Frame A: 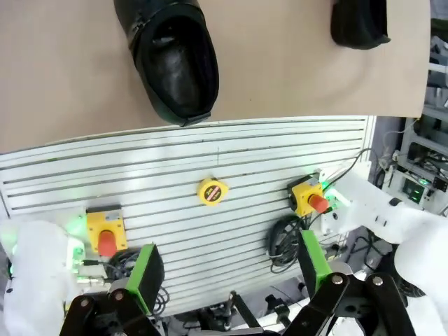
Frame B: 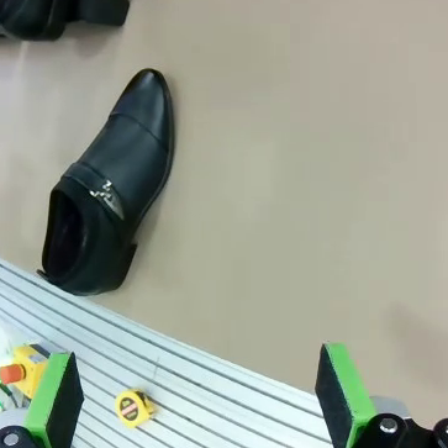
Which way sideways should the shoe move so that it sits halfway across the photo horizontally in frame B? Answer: right
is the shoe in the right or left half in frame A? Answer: right
